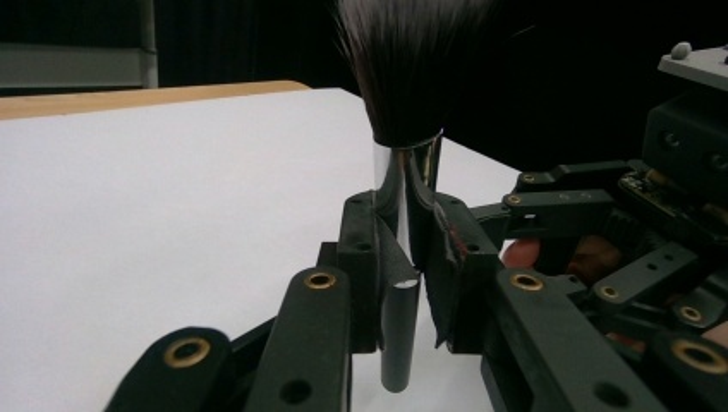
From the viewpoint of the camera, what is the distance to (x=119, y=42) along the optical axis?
1.45 meters

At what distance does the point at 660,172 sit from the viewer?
16.8 centimetres

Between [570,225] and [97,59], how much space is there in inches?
69.91

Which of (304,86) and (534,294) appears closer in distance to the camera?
(534,294)

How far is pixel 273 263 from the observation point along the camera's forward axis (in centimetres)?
24.1

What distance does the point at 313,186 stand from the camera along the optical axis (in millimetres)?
335

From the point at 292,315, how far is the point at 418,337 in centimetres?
17.3

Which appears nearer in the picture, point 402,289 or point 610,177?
point 402,289

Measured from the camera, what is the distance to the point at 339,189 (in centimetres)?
34.1

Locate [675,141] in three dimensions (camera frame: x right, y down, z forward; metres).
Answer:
(0.133, -0.028, 0.158)

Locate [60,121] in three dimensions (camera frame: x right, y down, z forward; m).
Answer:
(-0.263, -0.074, 0.320)

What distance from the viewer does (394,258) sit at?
0.286 feet

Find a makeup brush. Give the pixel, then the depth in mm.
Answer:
(404, 162), 86 mm

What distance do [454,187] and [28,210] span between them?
35.4 cm

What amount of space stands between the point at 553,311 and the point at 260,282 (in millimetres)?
188

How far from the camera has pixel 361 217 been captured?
0.09 metres

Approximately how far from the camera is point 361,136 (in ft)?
1.53
